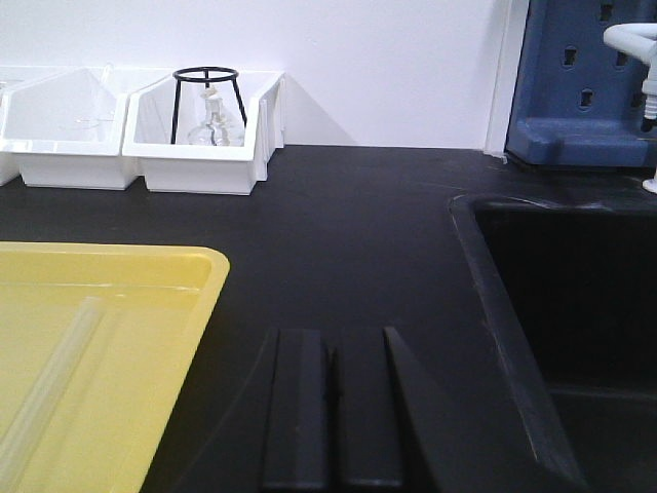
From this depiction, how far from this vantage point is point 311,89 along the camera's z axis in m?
0.78

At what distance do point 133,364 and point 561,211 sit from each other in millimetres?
491

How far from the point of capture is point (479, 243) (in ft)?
1.71

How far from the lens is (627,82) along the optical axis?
2.332 feet

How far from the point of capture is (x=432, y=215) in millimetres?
583

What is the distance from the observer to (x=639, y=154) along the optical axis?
66.9 centimetres

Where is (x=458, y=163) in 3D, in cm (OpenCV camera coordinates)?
(18.7, -9.6, 73.3)

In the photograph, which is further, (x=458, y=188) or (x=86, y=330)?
(x=458, y=188)

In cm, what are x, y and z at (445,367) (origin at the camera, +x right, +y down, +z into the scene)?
(8.3, 9.7, 36.3)

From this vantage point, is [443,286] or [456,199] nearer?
[443,286]

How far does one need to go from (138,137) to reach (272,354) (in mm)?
561

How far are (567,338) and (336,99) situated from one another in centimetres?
46.9

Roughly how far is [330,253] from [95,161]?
32.0cm

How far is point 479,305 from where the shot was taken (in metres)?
0.43

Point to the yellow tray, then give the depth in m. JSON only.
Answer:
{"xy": [92, 307], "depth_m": 0.418}

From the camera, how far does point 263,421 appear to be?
8.3 centimetres

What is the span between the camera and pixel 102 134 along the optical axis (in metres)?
0.79

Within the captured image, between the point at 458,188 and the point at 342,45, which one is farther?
the point at 342,45
